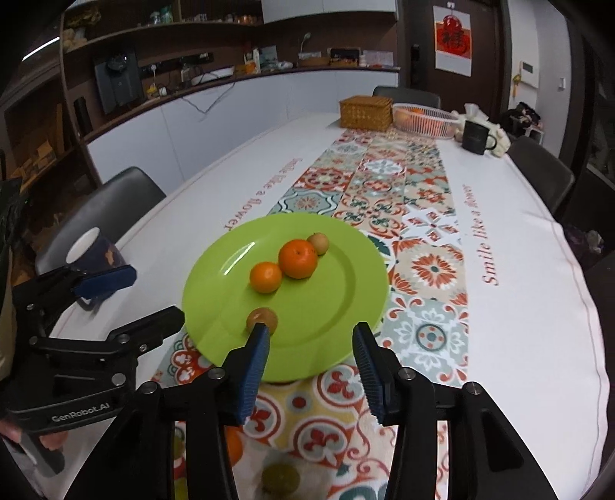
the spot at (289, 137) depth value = 25.5 in
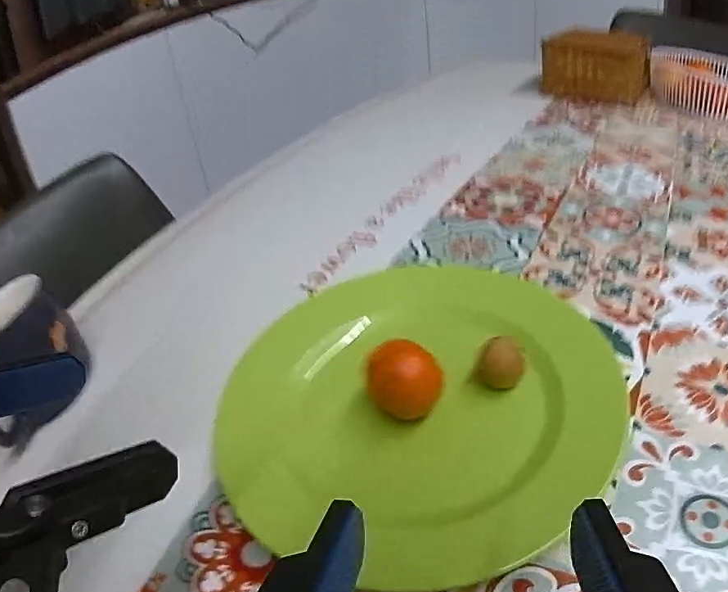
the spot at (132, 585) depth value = 8.3 in
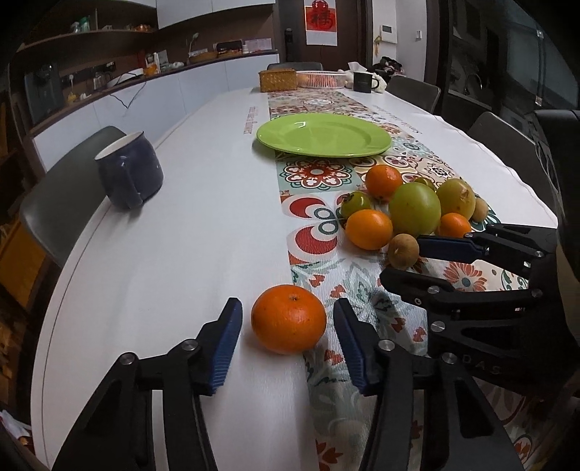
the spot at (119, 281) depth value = 6.5 in
